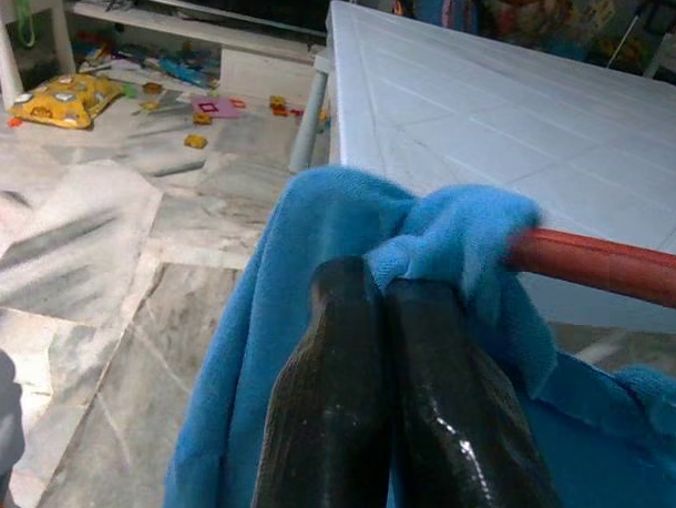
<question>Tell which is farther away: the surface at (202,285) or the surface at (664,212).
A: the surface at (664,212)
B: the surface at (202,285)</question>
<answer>B</answer>
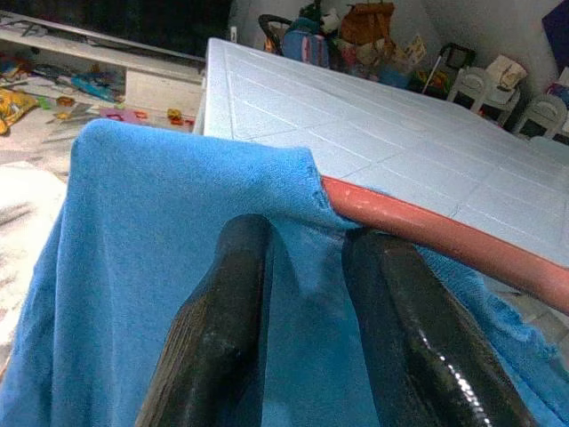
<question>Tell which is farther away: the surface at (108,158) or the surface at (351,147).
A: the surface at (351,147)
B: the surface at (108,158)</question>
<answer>A</answer>
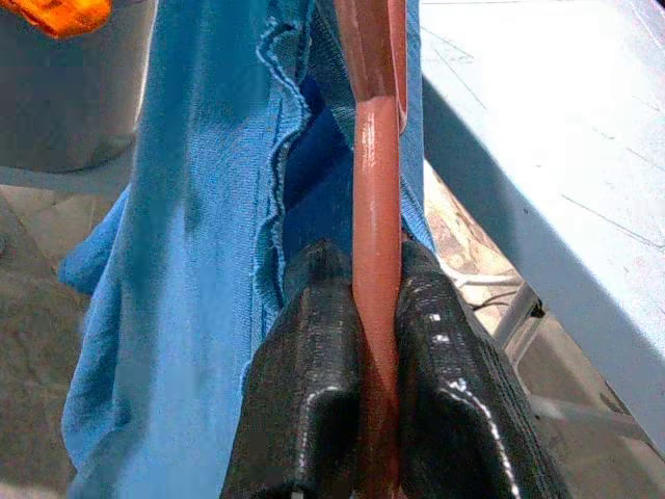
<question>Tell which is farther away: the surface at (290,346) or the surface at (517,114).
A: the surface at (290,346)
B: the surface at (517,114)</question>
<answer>B</answer>
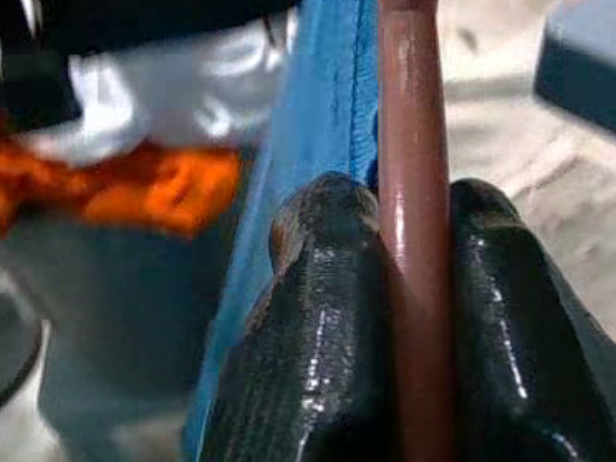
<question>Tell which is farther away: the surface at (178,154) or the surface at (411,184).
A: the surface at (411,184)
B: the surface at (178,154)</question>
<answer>B</answer>
